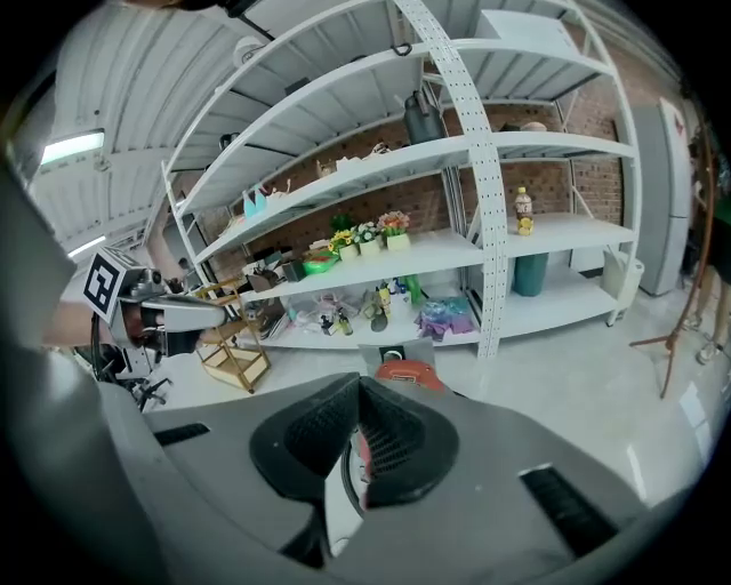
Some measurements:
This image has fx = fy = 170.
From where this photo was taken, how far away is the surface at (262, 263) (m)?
Approx. 1.385 m
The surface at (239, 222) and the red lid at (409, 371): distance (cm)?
Approx. 151.5 cm
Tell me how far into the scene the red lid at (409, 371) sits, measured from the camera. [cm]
Approx. 43.2 cm
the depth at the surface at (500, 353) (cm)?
Approx. 77.6 cm
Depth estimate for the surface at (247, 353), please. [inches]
Approx. 50.4 in
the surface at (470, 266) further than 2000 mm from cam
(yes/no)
No
